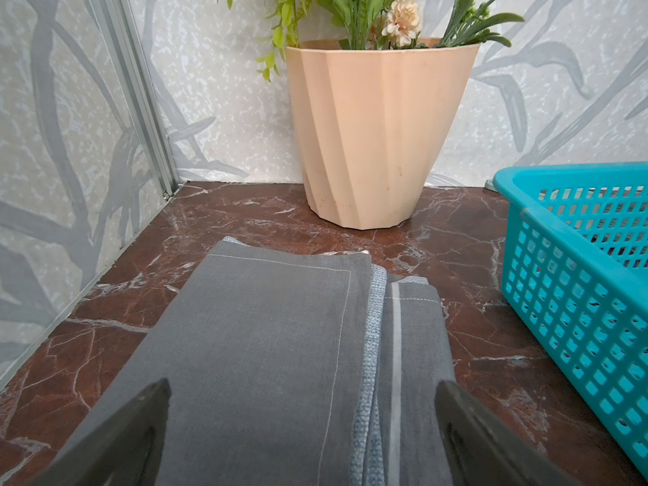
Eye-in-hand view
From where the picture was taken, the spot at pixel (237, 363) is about 197 millimetres away.
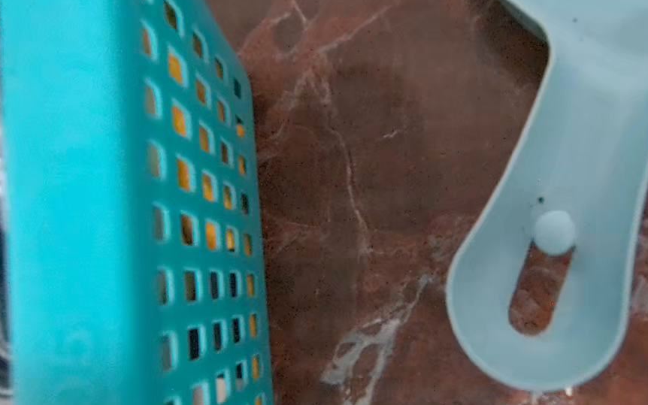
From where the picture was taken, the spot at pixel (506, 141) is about 143 millimetres away.
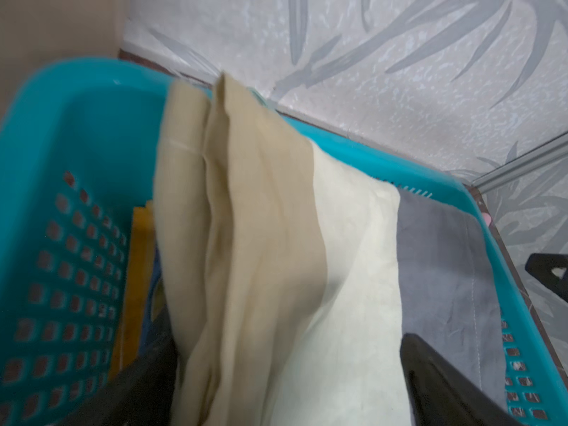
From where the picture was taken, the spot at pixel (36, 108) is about 94 millimetres away.
